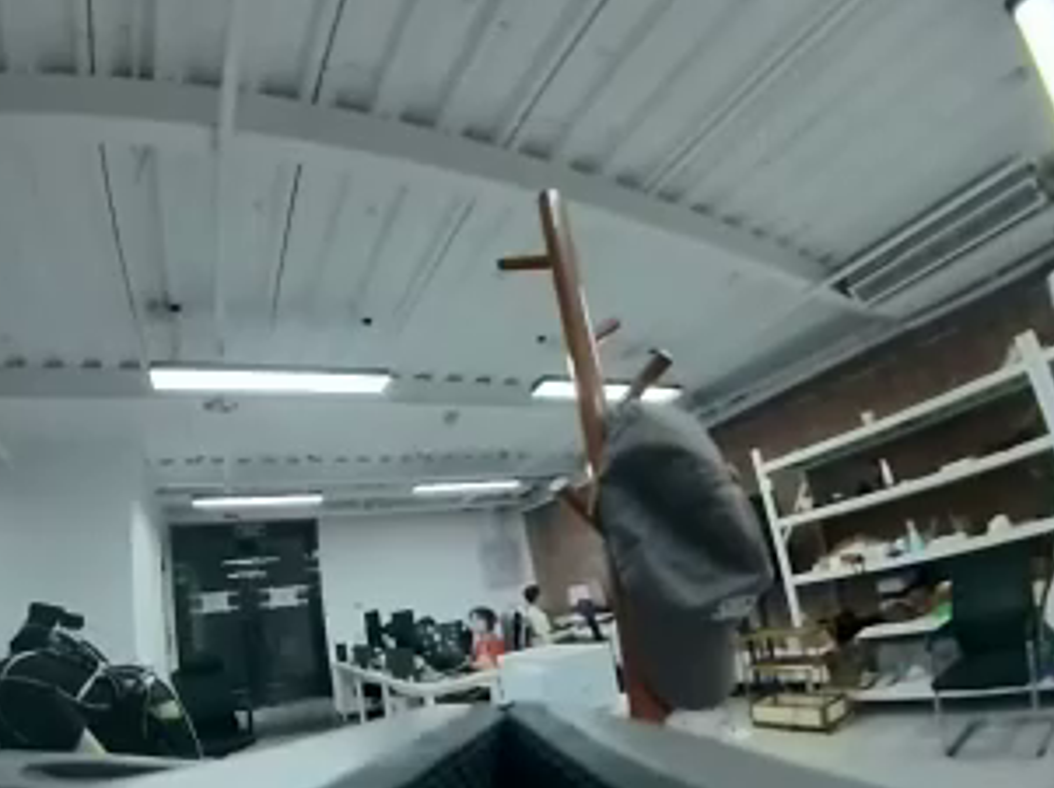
the hat at 688,544 width estimate ... 120mm
the hat at 688,544 depth ... 404mm
